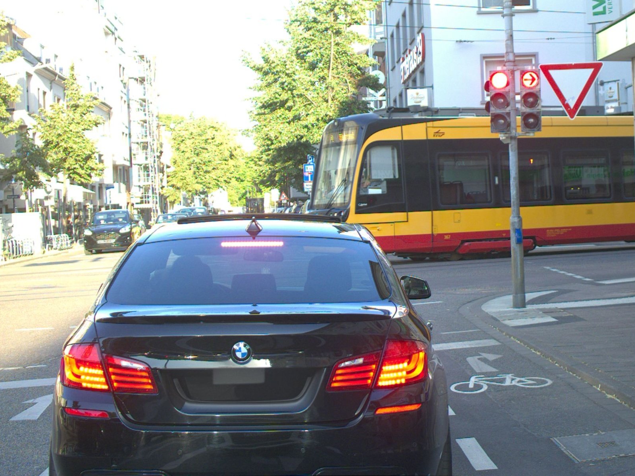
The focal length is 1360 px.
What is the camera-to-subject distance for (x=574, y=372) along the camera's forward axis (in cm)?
1163

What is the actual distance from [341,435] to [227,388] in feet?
1.66

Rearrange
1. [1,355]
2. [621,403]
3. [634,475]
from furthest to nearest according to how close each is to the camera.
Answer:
[1,355] → [621,403] → [634,475]

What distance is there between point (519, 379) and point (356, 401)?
597 centimetres

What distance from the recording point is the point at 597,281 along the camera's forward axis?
22.6m

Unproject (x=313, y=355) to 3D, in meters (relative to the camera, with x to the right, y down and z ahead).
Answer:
(-0.02, 0.49, 5.64)

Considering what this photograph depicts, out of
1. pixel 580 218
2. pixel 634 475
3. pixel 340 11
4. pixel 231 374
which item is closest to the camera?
pixel 231 374

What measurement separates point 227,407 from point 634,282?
17217mm

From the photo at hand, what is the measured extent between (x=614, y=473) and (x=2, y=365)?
760 cm

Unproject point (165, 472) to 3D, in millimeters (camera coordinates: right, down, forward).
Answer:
(-621, 955, 5578)

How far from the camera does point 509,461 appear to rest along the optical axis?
8026 mm

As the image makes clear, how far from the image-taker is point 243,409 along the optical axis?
567 centimetres

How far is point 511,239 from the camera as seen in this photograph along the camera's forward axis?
31494 millimetres

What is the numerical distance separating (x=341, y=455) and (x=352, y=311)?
0.59 metres

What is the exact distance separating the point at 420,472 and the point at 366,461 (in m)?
0.24

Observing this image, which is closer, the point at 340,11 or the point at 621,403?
the point at 621,403

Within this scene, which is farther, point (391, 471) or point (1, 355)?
point (1, 355)

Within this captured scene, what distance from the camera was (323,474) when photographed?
18.7ft

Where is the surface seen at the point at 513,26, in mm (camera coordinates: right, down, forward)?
(6725, -7206, 46620)

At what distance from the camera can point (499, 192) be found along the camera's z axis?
33.6 metres

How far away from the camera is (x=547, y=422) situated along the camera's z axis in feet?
30.3

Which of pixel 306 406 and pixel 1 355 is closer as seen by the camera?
pixel 306 406

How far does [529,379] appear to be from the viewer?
11.2m
